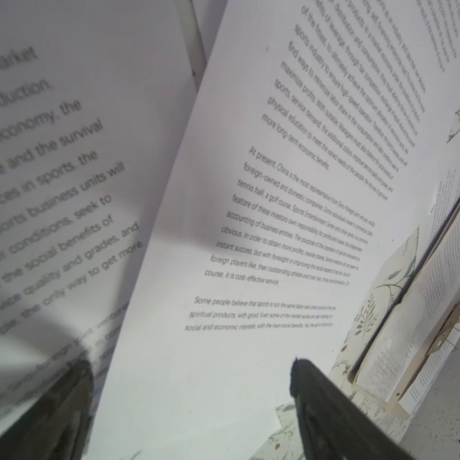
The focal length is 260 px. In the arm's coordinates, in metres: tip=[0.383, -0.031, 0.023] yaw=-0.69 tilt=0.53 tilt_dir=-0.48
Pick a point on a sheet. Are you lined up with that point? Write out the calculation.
Sheet: pixel (19, 107)
Going straight down, the gripper lands at: (167, 334)
Gap right in the picture ≈ -0.038 m
Gap up in the picture ≈ 0.084 m
Picture right, in the arm's axes = (cos(yaw), sin(yaw)) = (cos(-0.69), sin(-0.69)) = (0.771, -0.637)
Picture up, in the arm's axes = (-sin(yaw), cos(yaw)) = (0.637, 0.771)
Move = gap right * picture right + gap up * picture up = -0.038 * (0.771, -0.637) + 0.084 * (0.637, 0.771) = (0.024, 0.089) m
Goal = tip + move = (0.383, -0.031) + (0.024, 0.089) = (0.407, 0.058) m
Distance to move = sqrt(0.024^2 + 0.089^2) = 0.092 m
Lined up (within 0.02 m)? 0.092 >= 0.02, so no
